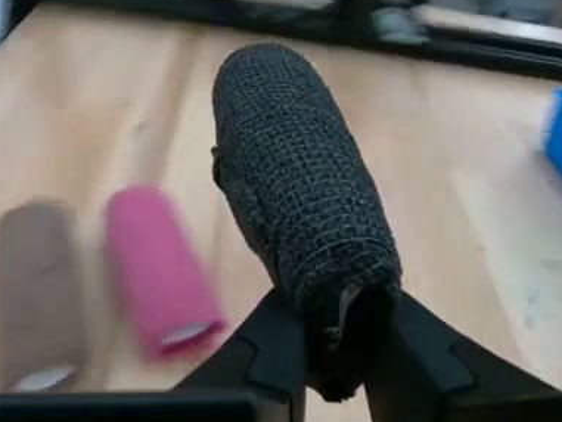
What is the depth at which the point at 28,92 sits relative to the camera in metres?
0.406

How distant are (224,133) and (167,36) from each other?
1.465 ft

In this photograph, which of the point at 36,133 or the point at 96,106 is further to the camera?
the point at 96,106

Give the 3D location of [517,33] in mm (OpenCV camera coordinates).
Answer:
(329, -248, 654)

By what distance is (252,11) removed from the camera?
54.2 cm

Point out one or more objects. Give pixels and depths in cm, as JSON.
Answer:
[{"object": "dark block", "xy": [334, 291], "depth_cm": 8.5}]

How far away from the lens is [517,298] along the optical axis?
32.0 centimetres

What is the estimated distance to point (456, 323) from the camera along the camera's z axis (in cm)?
29.7

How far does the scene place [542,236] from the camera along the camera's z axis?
0.371m

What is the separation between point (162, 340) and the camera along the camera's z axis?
0.236 m

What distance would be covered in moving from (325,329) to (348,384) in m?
0.014

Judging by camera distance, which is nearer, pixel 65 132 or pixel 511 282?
pixel 511 282

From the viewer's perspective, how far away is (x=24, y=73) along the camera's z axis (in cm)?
42.7

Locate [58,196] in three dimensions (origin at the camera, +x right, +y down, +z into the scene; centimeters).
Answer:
(-15.2, -1.0, 32.3)

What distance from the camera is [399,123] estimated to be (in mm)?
459

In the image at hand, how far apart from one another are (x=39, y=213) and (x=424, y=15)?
0.583 metres

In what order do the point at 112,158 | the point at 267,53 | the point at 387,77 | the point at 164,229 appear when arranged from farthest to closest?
the point at 387,77, the point at 112,158, the point at 164,229, the point at 267,53
